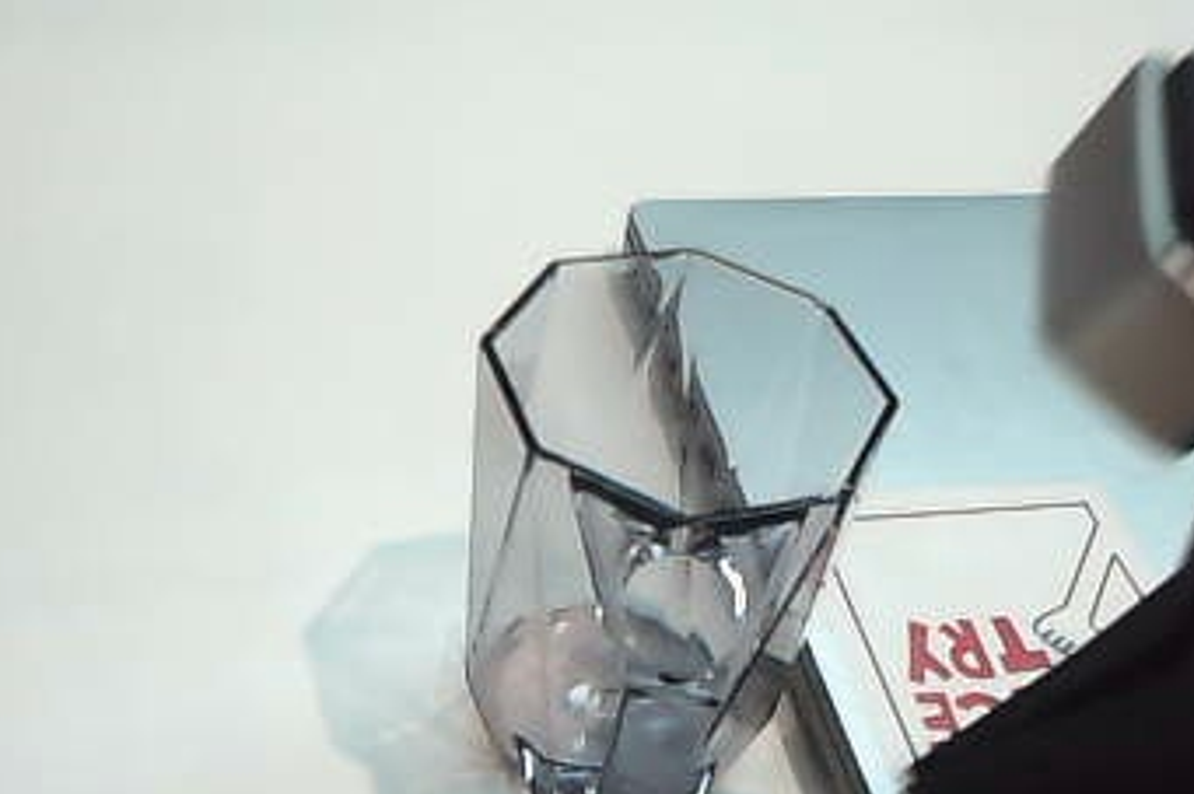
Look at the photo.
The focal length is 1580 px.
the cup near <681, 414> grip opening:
6.9 centimetres
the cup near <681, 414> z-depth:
35.1 centimetres
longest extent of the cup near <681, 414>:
11.9 centimetres
